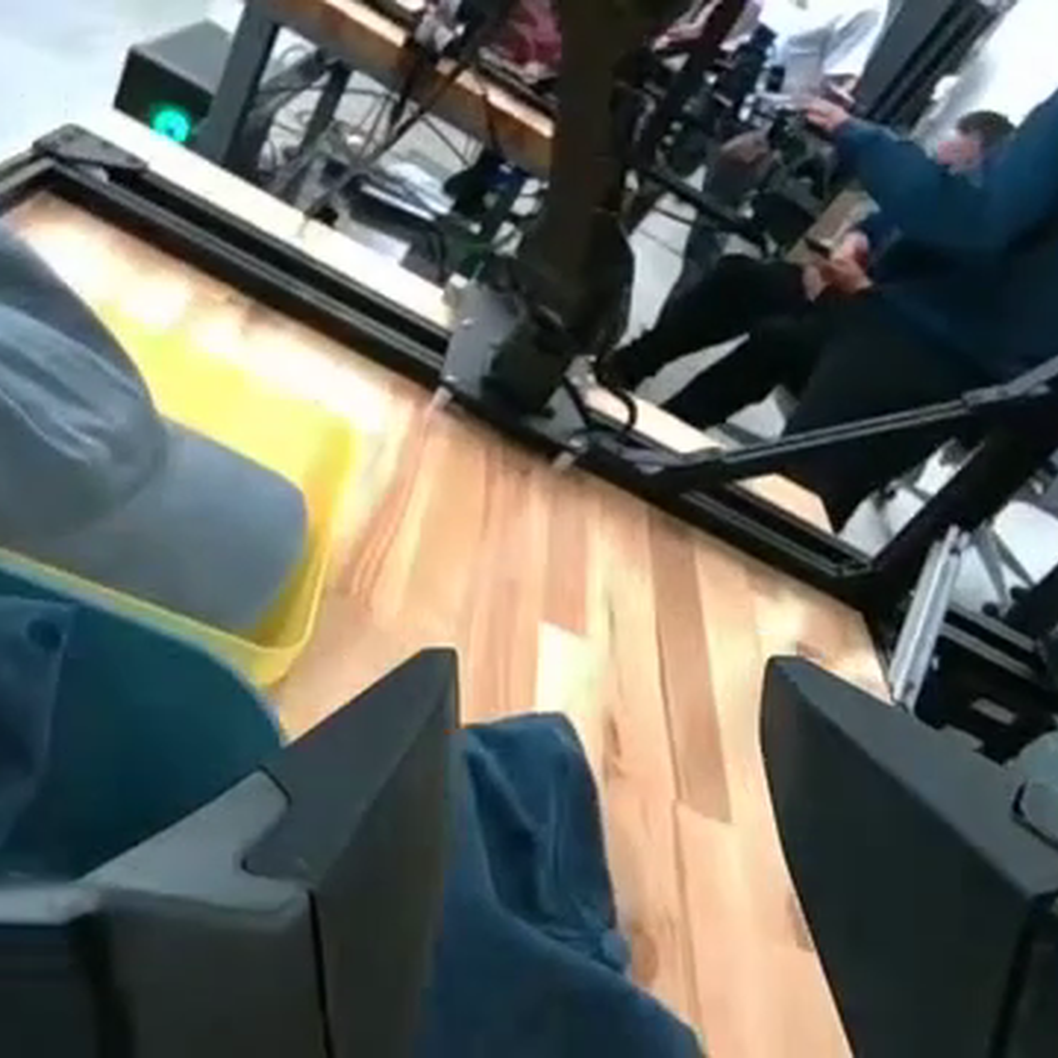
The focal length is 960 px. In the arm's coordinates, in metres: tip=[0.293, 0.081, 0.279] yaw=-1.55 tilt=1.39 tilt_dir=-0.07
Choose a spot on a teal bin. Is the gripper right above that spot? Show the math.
Teal bin: at (151, 683)
Spot straight below the gripper: below the image
Error right in the image ≈ -0.064 m
Error up in the image ≈ 0.141 m
Image right, in the arm's axes = (cos(yaw), sin(yaw)) = (cos(-1.55), sin(-1.55)) = (0.021, -1.000)
Image up, in the arm's axes = (-sin(yaw), cos(yaw)) = (1.000, 0.021)
Move = error right × image right + error up × image up = -0.064 × (0.021, -1.000) + 0.141 × (1.000, 0.021) = (0.140, 0.067) m
Goal = tip + move = (0.293, 0.081) + (0.140, 0.067) = (0.433, 0.148) m
Distance to move = √(0.140² + 0.067²) = 0.155 m
Lined up (within 0.02 m)? 0.155 ≥ 0.02, so no
